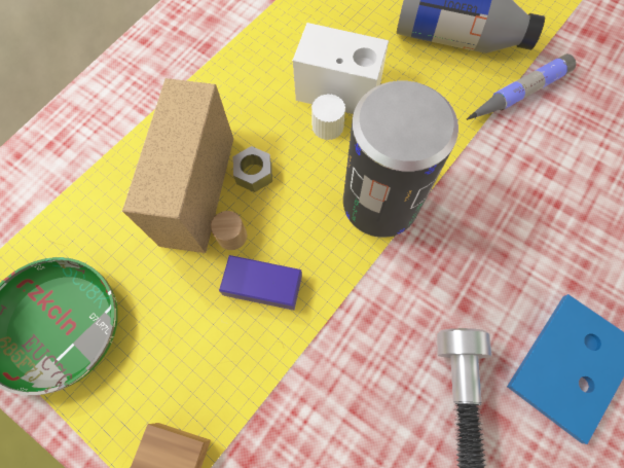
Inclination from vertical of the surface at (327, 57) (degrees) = 90
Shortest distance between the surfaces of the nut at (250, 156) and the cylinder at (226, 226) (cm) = 3.2
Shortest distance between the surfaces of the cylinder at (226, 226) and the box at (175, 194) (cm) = 0.6
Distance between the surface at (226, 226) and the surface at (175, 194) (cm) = 5.6
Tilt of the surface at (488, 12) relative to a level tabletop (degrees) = 31
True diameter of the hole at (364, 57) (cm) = 2.1
